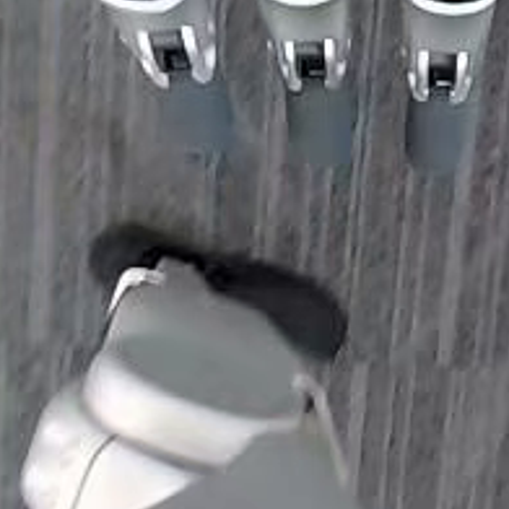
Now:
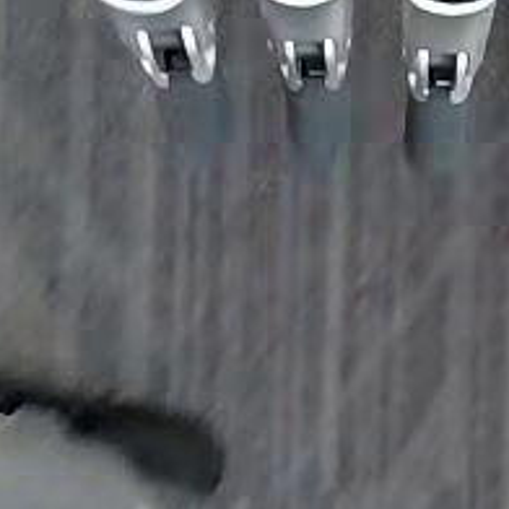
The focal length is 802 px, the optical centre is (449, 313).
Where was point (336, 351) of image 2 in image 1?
[461, 228]
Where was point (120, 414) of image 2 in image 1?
[252, 273]
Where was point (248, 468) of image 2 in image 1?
[368, 336]
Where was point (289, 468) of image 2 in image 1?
[408, 339]
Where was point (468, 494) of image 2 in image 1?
out of view
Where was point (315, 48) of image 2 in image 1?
on the gripper
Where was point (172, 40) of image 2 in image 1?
on the gripper
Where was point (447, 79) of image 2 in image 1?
on the gripper
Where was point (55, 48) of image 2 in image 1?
out of view
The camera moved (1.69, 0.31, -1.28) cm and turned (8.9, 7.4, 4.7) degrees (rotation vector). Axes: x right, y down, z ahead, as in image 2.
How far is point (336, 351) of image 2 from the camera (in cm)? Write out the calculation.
Same point in image 1: (461, 228)
Lens distortion: small
With the camera's turn undone = (461, 228) rotated by (-8.9, -7.4, -4.7) degrees = (355, 356)
Shift in x = 355 − 336 = 19 px
Pixels from centre = 355 − 449 = -94 px
Depth = (focal length × move right − pixels from centre × move ahead) / shift = (802 × 1.69 − (-94) × (-1.28)) / 19 = (1355.38 − 120.32) / 19 = 1235.06 / 19 = 65.0 cm
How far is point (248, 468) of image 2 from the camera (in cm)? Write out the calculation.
Same point in image 1: (368, 336)
Lens distortion: small
With the camera's turn undone = (368, 336) rotated by (-8.9, -7.4, -4.7) degrees = (266, 475)
Shift in x = 266 − 248 = 18 px
Pixels from centre = 266 − 449 = -183 px
Depth = (focal length × move right − pixels from centre × move ahead) / shift = (802 × 1.69 − (-183) × (-1.28)) / 18 = (1355.38 − 234.24) / 18 = 1121.14 / 18 = 62.3 cm
